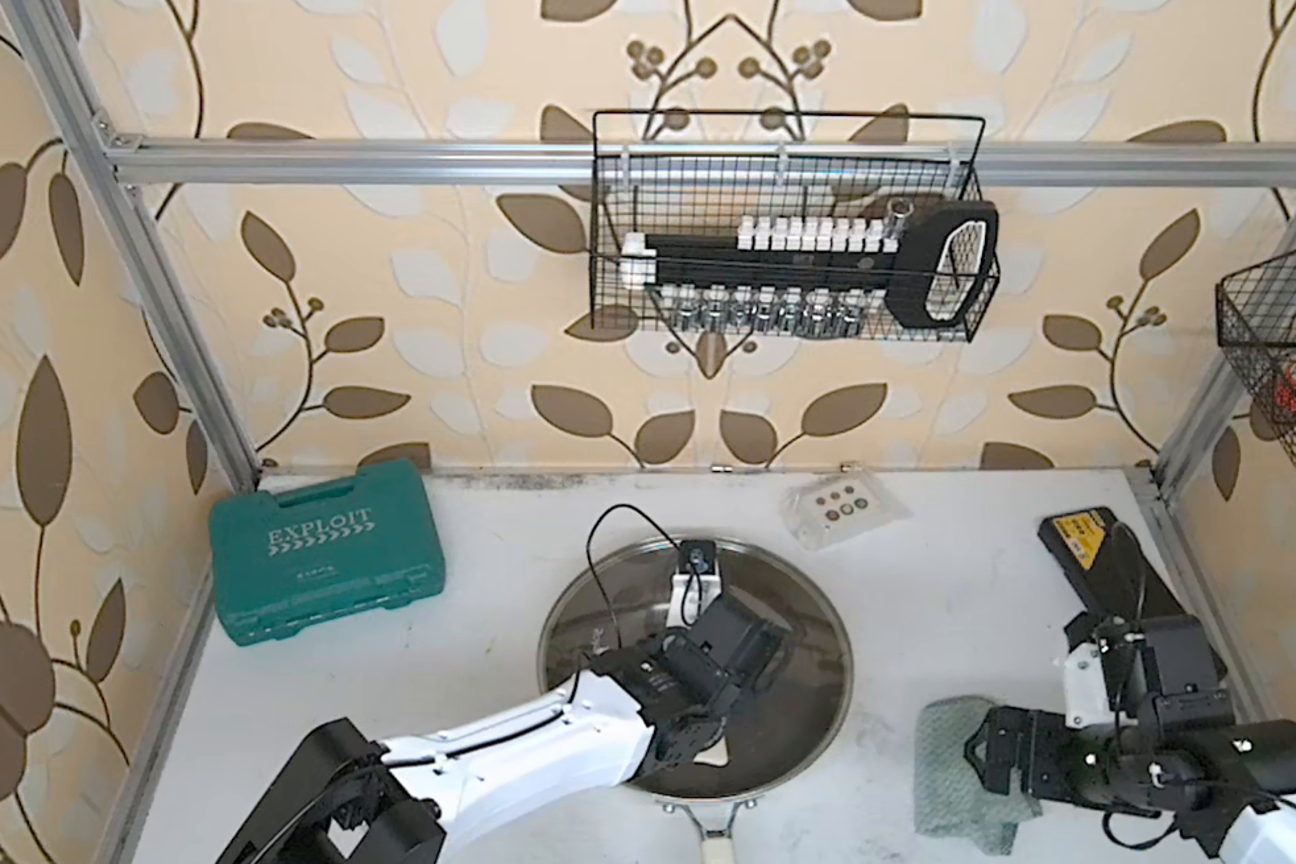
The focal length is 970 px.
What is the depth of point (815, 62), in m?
0.88
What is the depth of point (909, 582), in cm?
113.1
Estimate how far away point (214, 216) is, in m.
1.00
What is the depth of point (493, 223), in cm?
100.2
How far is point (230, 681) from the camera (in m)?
1.05
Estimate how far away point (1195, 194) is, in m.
0.98
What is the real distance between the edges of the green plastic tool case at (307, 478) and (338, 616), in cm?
20.3
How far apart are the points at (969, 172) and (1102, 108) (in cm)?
13.6
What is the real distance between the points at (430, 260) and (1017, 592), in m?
0.75
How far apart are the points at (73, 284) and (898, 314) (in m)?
0.78
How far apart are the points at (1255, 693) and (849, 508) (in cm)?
48.9
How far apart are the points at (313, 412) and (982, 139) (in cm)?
80.9
